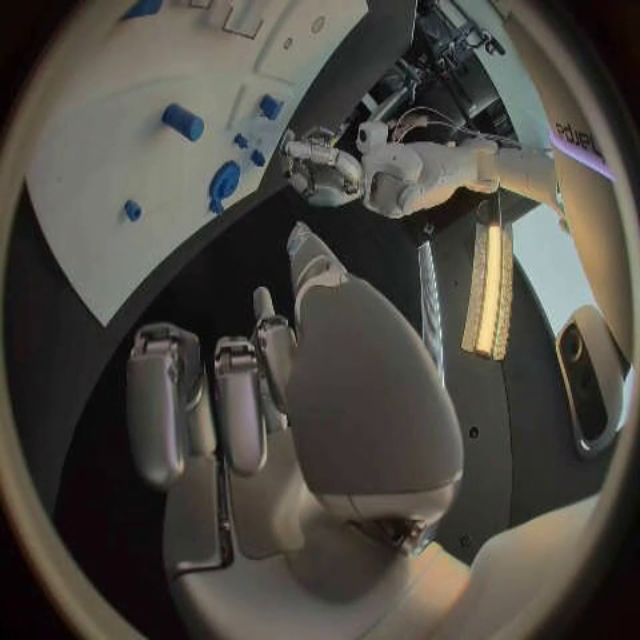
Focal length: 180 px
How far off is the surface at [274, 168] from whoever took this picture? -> 40.2cm
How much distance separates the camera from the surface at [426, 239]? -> 241.0cm
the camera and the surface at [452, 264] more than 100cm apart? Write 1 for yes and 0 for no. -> 1
